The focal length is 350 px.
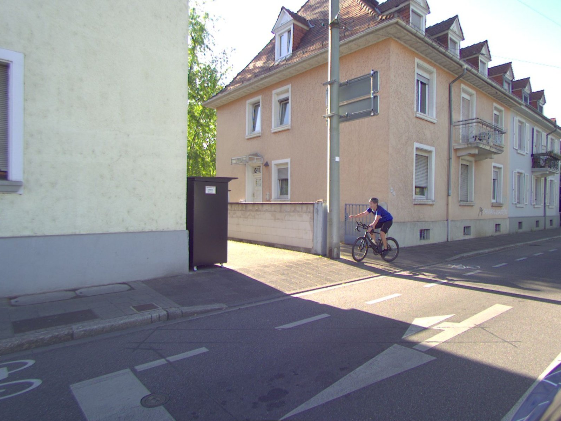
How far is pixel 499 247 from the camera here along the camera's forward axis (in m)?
13.5

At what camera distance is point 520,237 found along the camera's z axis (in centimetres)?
1734

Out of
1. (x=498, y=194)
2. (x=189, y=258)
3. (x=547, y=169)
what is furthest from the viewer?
(x=547, y=169)

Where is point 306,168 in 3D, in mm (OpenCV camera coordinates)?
(1128, -1782, 15220)

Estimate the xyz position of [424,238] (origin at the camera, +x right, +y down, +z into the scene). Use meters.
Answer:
(5.63, 1.04, 13.77)

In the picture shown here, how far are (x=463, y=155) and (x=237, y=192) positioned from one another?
11331mm

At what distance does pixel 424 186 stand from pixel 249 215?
765cm

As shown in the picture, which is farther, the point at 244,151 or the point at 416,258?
the point at 244,151

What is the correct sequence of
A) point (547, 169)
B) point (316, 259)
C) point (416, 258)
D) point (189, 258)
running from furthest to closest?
point (547, 169)
point (416, 258)
point (316, 259)
point (189, 258)

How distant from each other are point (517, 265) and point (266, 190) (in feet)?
35.4

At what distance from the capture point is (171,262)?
6.91 m

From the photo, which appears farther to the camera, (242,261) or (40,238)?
(242,261)

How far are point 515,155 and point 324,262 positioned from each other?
60.1 ft

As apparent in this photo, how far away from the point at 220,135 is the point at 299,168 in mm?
7195

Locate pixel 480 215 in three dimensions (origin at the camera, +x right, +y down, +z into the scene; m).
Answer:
(9.96, 0.25, 17.57)

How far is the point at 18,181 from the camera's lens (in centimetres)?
521

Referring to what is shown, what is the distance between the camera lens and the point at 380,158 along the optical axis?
1247 centimetres

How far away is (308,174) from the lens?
49.5 feet

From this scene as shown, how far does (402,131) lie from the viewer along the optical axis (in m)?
12.7

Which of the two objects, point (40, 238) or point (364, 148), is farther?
point (364, 148)

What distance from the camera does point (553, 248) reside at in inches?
535

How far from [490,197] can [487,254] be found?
26.7 ft

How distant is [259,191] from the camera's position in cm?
1836
